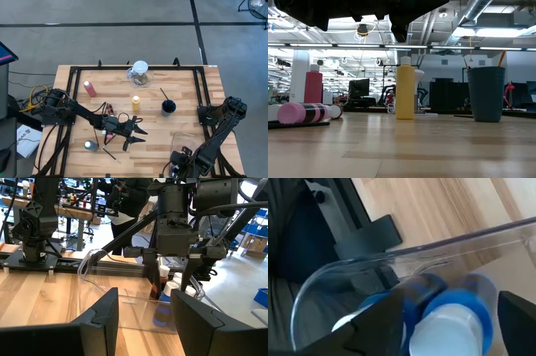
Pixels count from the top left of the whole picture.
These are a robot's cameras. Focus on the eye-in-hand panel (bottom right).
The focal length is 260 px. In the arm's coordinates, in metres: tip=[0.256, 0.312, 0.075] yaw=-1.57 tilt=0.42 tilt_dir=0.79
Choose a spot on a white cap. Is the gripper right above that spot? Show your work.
White cap: pixel (446, 339)
Going straight down, the gripper lands at: (452, 300)
Gap right in the picture ≈ 0.002 m
Gap up in the picture ≈ -0.010 m
Picture right, in the arm's axes = (cos(yaw), sin(yaw)) = (cos(-1.57), sin(-1.57)) = (0.001, -1.000)
Picture up, in the arm's axes = (-sin(yaw), cos(yaw)) = (1.000, 0.001)
Move = gap right · picture right + gap up · picture up = 0.002 · (0.001, -1.000) + (-0.010) · (1.000, 0.001) = (-0.010, -0.002) m
Goal = tip + move = (0.256, 0.312) + (-0.010, -0.002) = (0.246, 0.310) m
Distance to move = √((-0.010)² + (-0.002)²) = 0.010 m
Lined up (within 0.02 m)? 0.010 < 0.02, so yes
